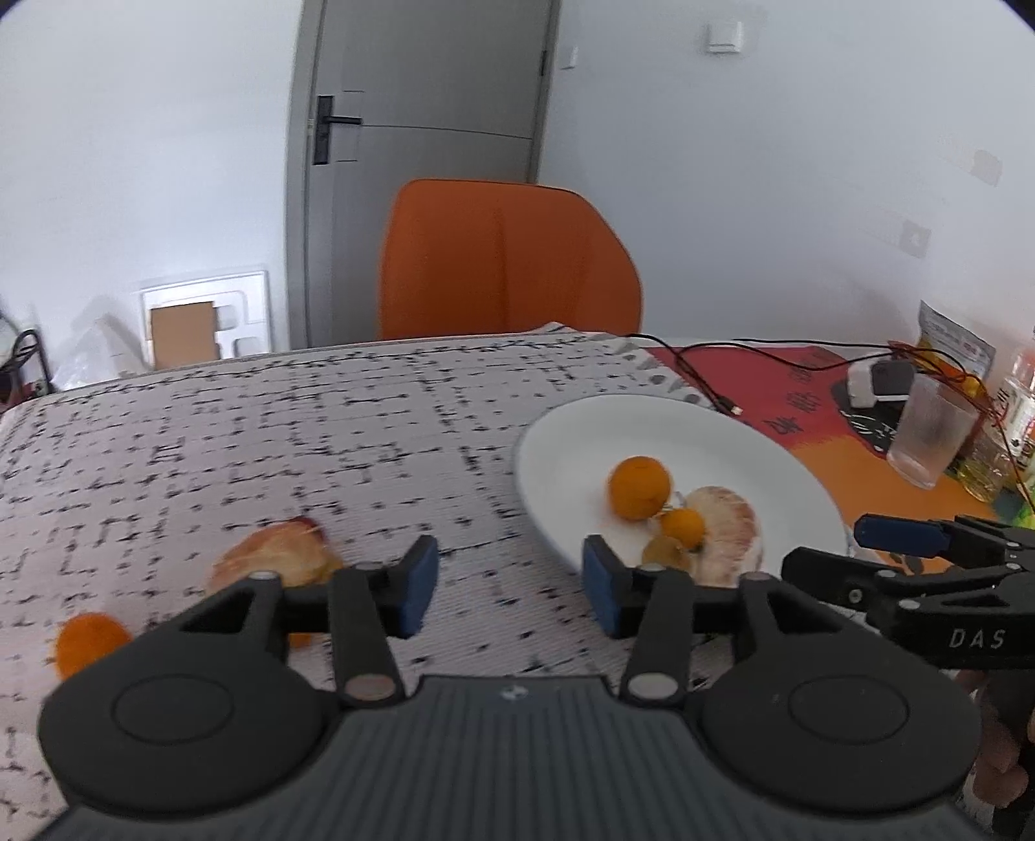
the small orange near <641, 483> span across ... 37 millimeters
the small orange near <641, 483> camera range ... 263 millimeters
